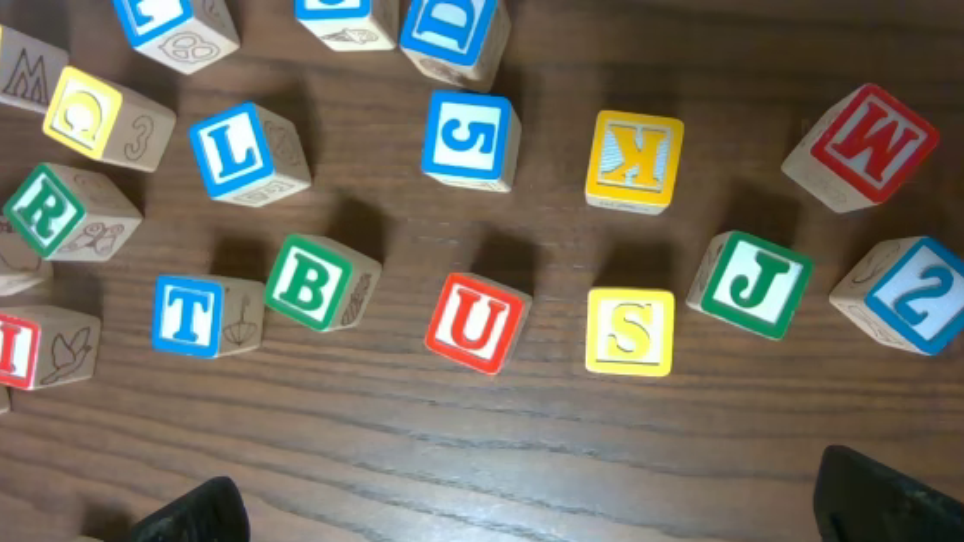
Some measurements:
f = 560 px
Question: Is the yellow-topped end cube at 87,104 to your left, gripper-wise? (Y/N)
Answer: Y

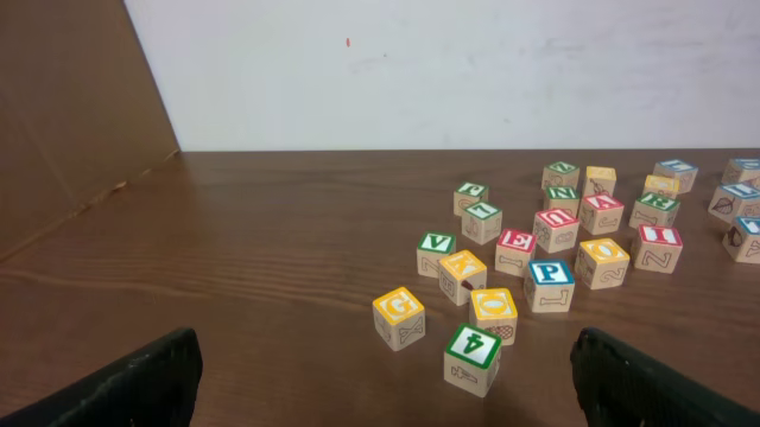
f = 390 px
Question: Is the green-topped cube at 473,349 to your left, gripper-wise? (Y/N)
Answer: N

